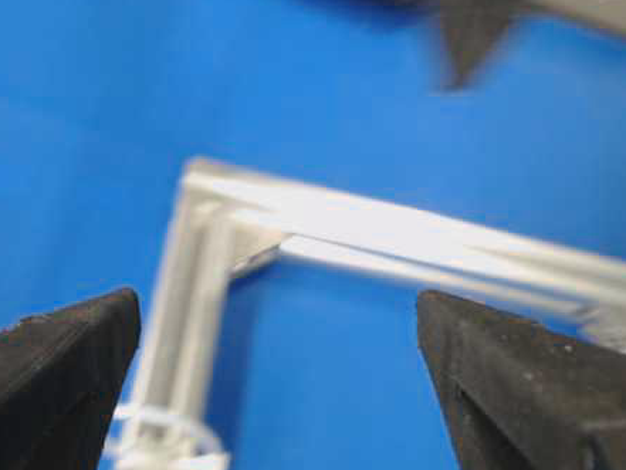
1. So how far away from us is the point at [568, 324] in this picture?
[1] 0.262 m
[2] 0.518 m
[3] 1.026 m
2
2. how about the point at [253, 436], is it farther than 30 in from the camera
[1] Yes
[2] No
2
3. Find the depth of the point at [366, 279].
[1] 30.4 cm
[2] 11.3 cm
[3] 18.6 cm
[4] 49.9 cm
4
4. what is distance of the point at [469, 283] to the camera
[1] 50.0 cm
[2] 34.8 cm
1
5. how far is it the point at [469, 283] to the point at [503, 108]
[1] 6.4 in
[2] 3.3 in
1
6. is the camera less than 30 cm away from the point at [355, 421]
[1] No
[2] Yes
1
